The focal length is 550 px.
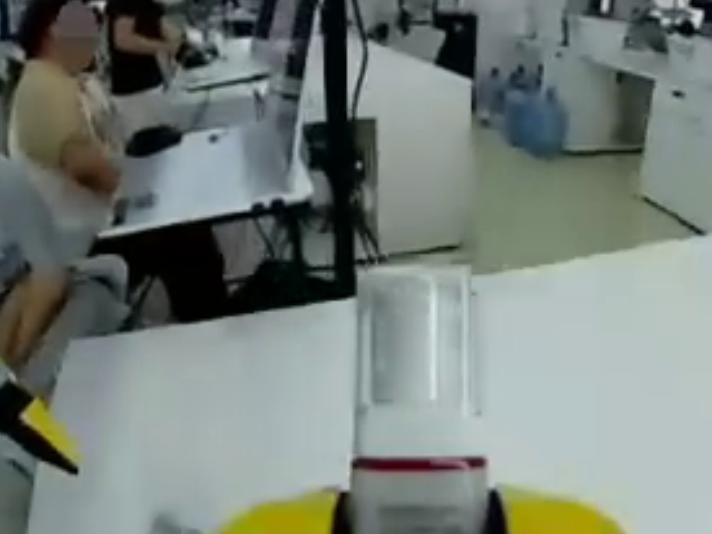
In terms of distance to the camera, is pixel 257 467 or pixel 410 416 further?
pixel 257 467

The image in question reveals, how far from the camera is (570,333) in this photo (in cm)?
60.0

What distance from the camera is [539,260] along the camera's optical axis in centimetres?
223.6

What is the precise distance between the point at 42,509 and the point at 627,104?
13.157 feet

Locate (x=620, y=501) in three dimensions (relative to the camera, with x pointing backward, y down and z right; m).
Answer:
(-0.384, 0.199, 0.214)

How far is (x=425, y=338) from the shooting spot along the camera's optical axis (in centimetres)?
10.6

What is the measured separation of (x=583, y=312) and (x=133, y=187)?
618 mm

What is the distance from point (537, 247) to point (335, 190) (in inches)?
69.78

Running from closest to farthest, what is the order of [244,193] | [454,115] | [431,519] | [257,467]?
[431,519]
[257,467]
[244,193]
[454,115]

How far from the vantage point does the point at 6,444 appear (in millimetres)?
417

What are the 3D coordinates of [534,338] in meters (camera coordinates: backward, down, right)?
(-0.596, 0.083, 0.203)

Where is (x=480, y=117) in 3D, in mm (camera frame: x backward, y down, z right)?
(-4317, -1242, 1016)

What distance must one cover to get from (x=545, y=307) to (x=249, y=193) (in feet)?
1.29

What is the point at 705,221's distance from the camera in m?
2.35

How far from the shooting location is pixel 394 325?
108 millimetres

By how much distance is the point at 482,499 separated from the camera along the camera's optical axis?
0.10 meters

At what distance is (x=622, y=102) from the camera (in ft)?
11.21

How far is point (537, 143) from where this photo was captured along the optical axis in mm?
3449

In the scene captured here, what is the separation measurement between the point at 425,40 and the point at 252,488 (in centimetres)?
271.6

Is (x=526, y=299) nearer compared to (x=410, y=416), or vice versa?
(x=410, y=416)

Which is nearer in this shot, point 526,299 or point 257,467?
point 257,467

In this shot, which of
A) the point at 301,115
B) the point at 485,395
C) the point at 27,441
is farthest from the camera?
the point at 301,115

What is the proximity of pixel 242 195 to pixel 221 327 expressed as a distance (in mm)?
161
